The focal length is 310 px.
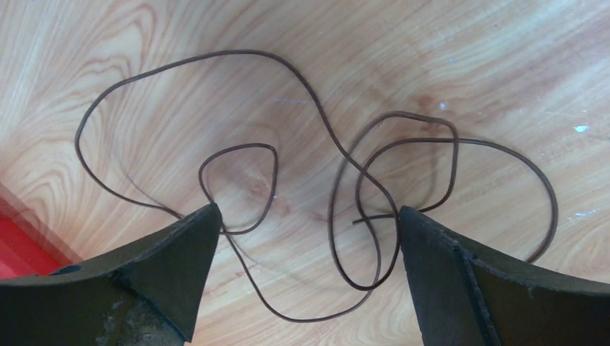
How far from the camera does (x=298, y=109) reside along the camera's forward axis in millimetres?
141

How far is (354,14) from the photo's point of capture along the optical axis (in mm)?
117

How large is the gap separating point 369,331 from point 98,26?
0.740 feet

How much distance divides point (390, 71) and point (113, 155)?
0.160 metres

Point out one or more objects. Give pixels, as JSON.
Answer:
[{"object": "brown cable", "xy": [248, 51]}]

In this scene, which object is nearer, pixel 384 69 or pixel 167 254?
pixel 167 254

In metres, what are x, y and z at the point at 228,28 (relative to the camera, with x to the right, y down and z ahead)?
(-0.035, -0.062, 0.131)

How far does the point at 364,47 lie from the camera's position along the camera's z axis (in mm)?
122

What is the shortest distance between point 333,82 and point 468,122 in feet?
0.189

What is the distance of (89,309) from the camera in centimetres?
6.1

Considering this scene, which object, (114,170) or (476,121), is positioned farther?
(114,170)

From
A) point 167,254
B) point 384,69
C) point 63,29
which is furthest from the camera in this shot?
point 63,29

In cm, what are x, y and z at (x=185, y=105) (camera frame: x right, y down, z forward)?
(-6.2, -3.5, 15.3)

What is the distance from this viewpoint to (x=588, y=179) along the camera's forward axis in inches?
4.92

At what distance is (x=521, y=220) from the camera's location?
14.0cm

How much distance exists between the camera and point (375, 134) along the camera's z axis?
138 millimetres

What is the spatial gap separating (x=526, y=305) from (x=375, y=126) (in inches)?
3.51

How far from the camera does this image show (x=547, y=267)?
14.7 cm
